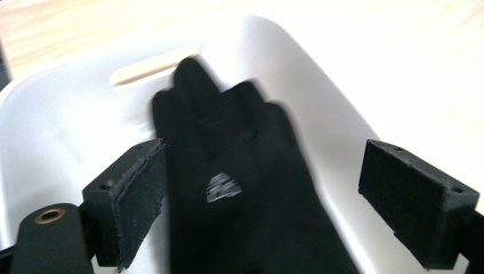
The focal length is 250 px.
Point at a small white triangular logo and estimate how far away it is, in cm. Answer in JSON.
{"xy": [223, 187], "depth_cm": 21.6}
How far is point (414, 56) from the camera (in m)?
0.34
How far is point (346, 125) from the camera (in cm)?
18.9
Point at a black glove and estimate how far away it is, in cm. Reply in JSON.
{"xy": [251, 225], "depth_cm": 20.5}
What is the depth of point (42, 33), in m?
0.28
